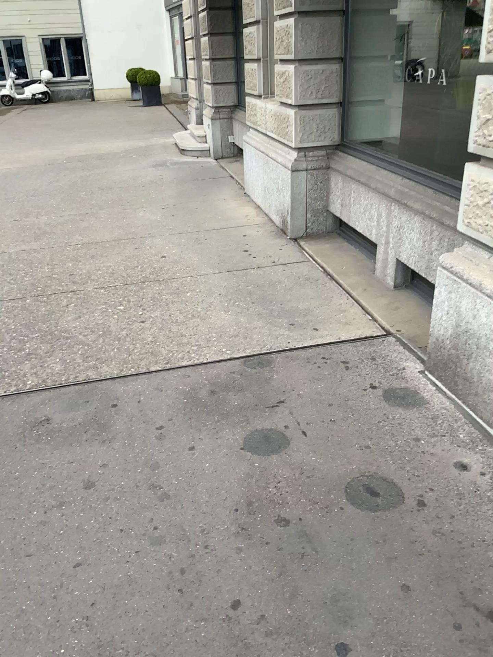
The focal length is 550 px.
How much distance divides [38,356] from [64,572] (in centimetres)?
162

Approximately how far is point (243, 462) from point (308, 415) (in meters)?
0.39

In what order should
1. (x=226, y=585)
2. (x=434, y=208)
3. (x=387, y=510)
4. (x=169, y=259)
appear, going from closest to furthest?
1. (x=226, y=585)
2. (x=387, y=510)
3. (x=434, y=208)
4. (x=169, y=259)

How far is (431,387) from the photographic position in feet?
8.04

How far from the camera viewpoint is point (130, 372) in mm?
2818

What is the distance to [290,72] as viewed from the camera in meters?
4.25

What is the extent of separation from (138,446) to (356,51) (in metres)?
3.51

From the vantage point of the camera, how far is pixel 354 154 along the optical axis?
13.9 ft

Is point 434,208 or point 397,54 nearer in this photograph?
point 434,208

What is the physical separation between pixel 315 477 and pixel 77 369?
4.90 ft

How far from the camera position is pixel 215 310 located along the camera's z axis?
3.42 metres

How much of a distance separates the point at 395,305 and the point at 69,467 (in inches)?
81.9

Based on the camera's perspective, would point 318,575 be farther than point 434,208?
No

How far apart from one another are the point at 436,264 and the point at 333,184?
201cm

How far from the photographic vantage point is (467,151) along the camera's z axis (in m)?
2.27

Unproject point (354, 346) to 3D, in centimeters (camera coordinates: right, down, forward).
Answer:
(57, 13, 289)

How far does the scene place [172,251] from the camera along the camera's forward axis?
445 centimetres

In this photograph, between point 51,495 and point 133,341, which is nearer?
point 51,495

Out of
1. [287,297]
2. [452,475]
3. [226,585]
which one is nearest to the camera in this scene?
[226,585]

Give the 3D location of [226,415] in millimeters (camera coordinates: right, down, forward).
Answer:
(-84, 409, 2375)

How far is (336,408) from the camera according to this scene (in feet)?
7.79

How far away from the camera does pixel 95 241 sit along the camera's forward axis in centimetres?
476

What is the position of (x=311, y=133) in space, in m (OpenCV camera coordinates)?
(0.52, -1.50, 4.39)
